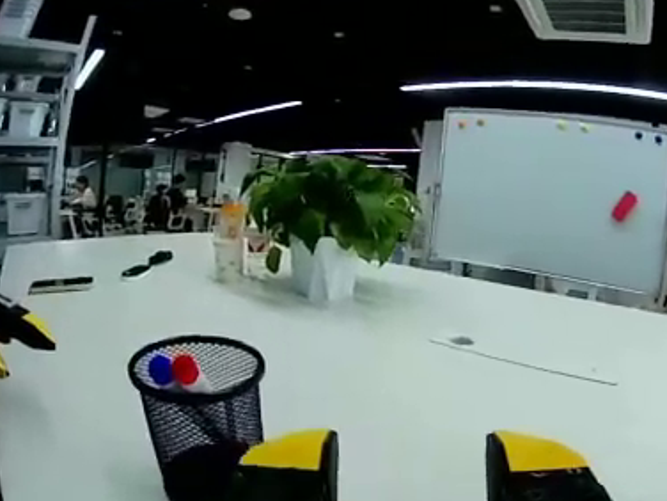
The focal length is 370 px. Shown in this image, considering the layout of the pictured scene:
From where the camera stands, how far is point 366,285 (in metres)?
0.94

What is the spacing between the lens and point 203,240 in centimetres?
164.0

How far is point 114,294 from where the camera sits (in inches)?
26.76

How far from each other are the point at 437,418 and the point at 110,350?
1.351ft

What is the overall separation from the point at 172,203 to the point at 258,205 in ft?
16.46

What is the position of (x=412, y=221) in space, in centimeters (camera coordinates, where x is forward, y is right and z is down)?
(73.3, 15.6, -5.9)

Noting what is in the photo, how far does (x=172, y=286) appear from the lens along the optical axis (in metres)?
0.78

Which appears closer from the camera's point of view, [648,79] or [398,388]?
[398,388]

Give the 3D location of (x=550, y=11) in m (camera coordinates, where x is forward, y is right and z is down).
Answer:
(1.854, 1.383, -1.673)

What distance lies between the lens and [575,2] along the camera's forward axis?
164.9 cm

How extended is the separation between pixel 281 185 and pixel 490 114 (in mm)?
944

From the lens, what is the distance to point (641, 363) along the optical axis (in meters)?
0.43

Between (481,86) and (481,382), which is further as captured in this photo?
(481,86)

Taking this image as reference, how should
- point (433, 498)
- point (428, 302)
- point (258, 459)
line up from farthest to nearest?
point (428, 302), point (433, 498), point (258, 459)

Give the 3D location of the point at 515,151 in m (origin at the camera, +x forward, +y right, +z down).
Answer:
(1.212, 0.645, -0.366)

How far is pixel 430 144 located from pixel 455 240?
11.107 feet

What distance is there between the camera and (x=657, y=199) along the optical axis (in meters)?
0.90

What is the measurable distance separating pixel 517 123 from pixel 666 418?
3.872 feet

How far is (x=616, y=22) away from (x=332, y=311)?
269.0 cm

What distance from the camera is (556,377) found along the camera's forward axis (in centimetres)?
40.9

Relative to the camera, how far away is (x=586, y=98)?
10.794 feet

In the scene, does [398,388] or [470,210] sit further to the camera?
[470,210]

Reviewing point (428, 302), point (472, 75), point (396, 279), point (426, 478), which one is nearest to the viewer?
point (426, 478)
